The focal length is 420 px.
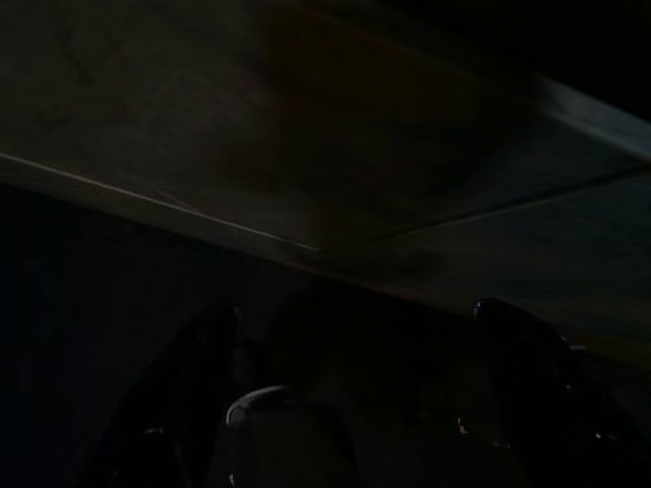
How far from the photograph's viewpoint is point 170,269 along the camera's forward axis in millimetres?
577

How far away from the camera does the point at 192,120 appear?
126mm

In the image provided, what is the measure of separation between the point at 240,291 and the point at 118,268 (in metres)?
0.17

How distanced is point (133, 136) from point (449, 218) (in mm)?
123

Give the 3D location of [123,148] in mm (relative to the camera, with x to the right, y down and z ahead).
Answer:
(-89, -41, 179)

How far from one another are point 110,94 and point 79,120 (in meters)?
0.04

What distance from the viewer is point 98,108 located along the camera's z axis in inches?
5.41

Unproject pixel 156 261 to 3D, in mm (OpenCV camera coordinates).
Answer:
(-239, 26, 573)

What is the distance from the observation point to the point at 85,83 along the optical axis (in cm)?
11.8

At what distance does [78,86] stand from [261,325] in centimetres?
51.3

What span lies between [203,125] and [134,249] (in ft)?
1.63

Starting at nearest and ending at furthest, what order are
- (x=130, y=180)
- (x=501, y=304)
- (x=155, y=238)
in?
1. (x=501, y=304)
2. (x=130, y=180)
3. (x=155, y=238)

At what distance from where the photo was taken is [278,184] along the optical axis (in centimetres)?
16.9

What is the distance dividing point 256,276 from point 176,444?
540mm

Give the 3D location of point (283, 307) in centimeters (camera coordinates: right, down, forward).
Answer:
(-6.8, 9.6, 61.9)

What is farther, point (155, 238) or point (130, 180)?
point (155, 238)

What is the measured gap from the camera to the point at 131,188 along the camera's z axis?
247 millimetres

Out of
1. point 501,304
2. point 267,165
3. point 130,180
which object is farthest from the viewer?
point 130,180

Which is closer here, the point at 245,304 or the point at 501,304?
the point at 501,304

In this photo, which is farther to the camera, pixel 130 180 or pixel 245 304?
pixel 245 304

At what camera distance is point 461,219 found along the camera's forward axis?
0.15 meters

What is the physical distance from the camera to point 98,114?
14.4 cm

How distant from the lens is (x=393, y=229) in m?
0.19
